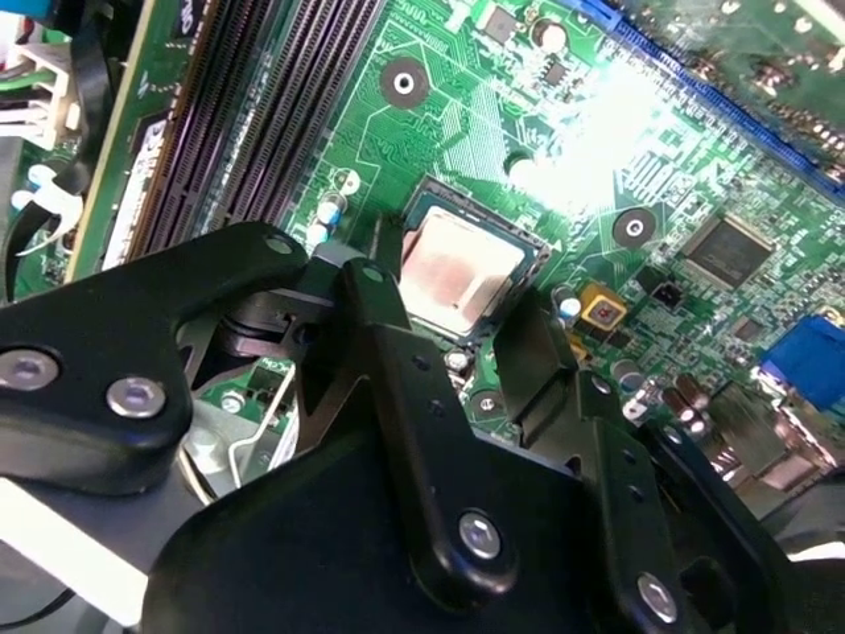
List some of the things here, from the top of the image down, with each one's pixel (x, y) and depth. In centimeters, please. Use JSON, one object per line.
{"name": "green RAM module", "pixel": [155, 70], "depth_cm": 10.2}
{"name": "white cable connector", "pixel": [62, 111], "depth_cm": 11.1}
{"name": "green motherboard", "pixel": [588, 172], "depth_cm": 14.0}

